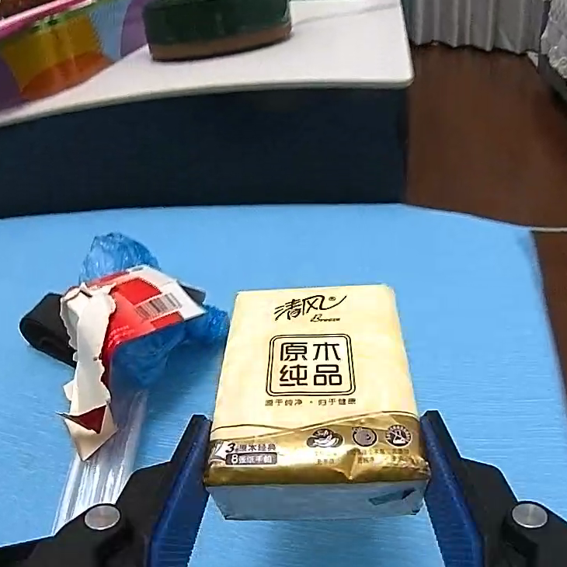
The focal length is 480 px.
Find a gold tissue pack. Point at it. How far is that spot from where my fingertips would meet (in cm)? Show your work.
Where the fingertips would meet: pixel (318, 442), depth ≈ 12.9 cm
Gold tissue pack: pixel (316, 412), depth ≈ 11.5 cm
Ahead = object depth − fingertip depth = 11.5 − 12.9 = -1.4 cm
Right of the fingertips ≈ -0.1 cm
Down from the fingertips ≈ -1.2 cm
Total distance = √(ahead² + right² + down²) = √((-1.4)² + (-0.1)² + (-1.2)²) = 1.8 cm
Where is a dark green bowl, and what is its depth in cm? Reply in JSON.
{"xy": [234, 16], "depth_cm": 34.6}
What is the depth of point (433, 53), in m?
1.757
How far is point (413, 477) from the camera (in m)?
0.103
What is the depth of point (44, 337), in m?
0.258
